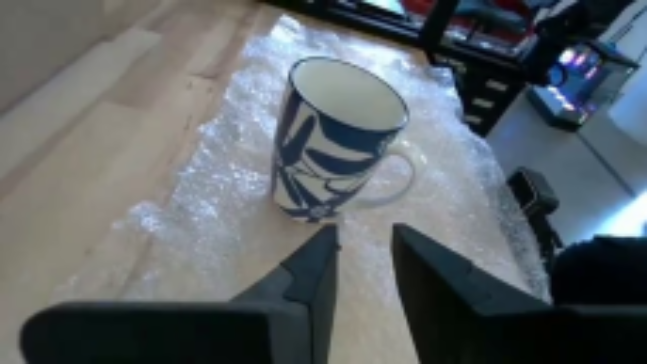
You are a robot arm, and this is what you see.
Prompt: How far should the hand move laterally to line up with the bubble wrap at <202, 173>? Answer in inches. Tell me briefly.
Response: 4.4 inches left, more or less.

